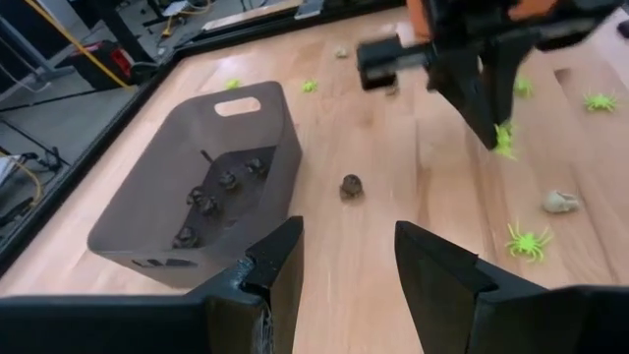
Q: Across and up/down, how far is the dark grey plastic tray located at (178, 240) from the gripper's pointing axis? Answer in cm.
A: 15.0 left and 11.1 down
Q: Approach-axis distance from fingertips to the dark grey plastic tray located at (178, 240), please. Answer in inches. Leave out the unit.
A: 7.2
